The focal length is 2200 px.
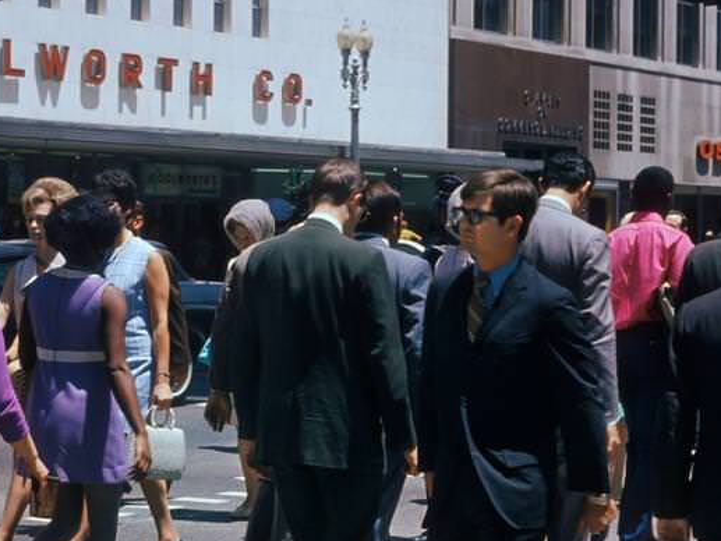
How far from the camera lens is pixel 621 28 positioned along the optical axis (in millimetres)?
54596

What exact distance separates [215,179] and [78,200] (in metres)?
33.6

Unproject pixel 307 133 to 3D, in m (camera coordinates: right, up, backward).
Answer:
(-1.10, 2.85, -45.63)

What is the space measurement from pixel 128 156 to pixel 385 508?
3122 centimetres

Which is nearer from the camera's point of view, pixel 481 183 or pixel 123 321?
pixel 481 183

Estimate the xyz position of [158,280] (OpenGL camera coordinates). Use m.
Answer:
(-0.96, -0.05, -10.46)

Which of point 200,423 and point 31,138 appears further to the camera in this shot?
point 31,138

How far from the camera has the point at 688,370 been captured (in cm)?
650

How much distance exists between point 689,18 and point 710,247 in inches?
1940

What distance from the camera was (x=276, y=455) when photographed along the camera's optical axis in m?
7.50

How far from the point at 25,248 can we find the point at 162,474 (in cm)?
852

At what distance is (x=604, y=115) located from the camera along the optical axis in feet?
176

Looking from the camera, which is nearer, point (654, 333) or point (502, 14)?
point (654, 333)

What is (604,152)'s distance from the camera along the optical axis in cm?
5381

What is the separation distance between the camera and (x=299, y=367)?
24.6 feet

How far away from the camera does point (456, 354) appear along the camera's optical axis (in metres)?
6.62

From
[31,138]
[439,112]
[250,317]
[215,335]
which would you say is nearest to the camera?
[250,317]

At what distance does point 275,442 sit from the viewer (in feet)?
24.6

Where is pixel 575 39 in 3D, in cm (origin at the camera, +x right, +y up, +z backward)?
(516, 554, -5253)

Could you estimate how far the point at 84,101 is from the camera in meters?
40.7

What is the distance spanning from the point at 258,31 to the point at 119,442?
36752 millimetres

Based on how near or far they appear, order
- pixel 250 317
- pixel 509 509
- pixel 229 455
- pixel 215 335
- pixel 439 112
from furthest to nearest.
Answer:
pixel 439 112
pixel 229 455
pixel 215 335
pixel 250 317
pixel 509 509

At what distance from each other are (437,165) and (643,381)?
36.1 m
